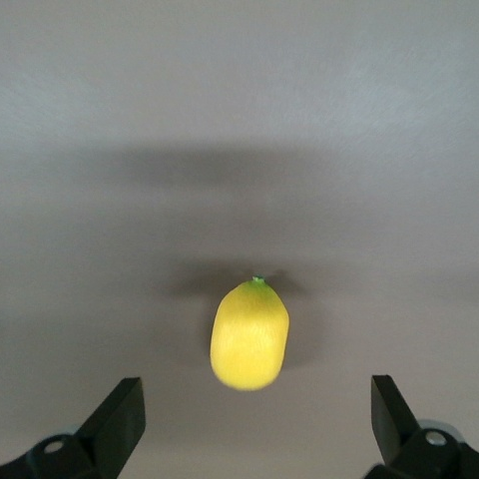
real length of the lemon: 8.6 cm
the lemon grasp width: 5.5 cm
